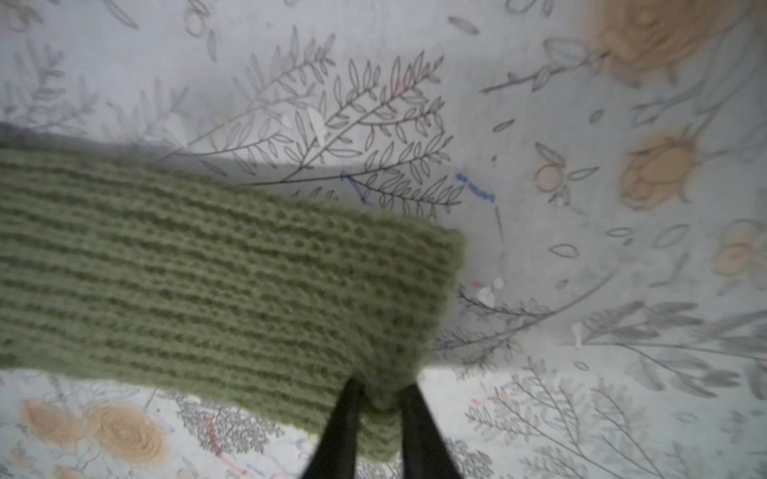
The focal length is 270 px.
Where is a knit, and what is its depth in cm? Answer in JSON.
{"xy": [230, 295], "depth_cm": 9.2}
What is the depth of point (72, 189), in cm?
8.9
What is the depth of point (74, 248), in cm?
9.2
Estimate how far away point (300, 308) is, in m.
0.092
